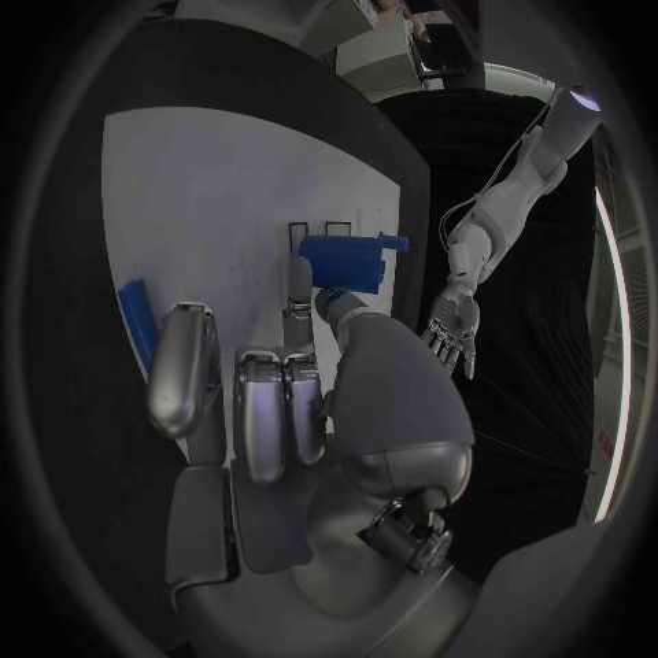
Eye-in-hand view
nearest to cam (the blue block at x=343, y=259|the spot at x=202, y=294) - The spot at x=202, y=294.
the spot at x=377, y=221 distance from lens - 9.0 inches.
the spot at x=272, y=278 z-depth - 5.3 inches.
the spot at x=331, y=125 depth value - 5.3 inches.
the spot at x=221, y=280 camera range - 4.2 inches.
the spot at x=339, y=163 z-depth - 6.1 inches.
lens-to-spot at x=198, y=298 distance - 3.8 inches.
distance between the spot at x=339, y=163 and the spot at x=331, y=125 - 1.3 inches.
